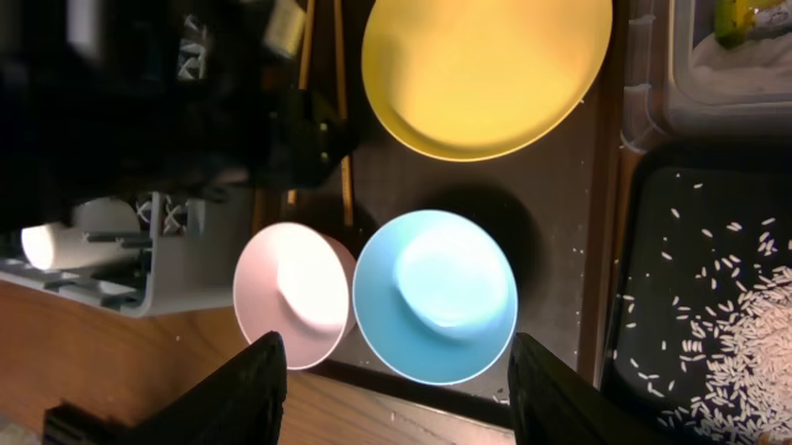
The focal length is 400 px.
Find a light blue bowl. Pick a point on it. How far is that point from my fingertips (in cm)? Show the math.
Where the fingertips would meet: at (391, 367), depth: about 9.5 cm
Light blue bowl: at (433, 286), depth: about 32.0 cm
Ahead = object depth - fingertip depth = 32.0 - 9.5 = 22.5 cm
Right of the fingertips: about 3.3 cm
Down from the fingertips: about 1.8 cm
Distance = sqrt(ahead^2 + right^2 + down^2) = sqrt(22.5^2 + 3.3^2 + 1.8^2) = 22.8 cm
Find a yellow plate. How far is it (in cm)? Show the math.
Position in the image: (483, 66)
Edge pixels: (364, 80), (593, 80)
Size in the image = 593 - 364 = 229 px
Physical size: about 17.4 cm
Distance = focal length * physical size / size in the image = 400 * 17.4 / 229 = 30.4 cm
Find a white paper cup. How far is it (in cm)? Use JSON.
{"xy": [56, 247], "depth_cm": 38.8}
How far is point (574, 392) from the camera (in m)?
0.069
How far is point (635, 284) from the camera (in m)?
0.264
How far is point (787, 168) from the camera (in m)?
0.231
